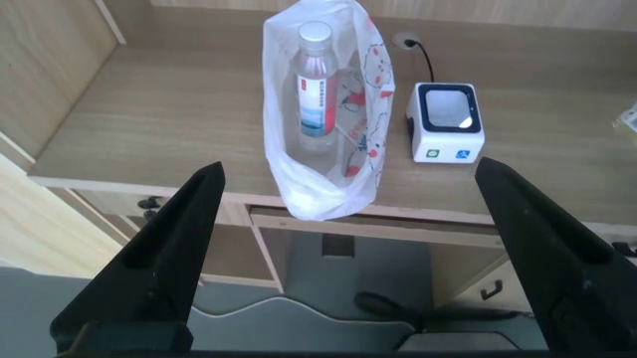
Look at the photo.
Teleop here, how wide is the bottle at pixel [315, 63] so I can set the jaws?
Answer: 5.0 cm
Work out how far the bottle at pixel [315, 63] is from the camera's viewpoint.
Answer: 37.4 cm
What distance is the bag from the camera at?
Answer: 40.2 cm
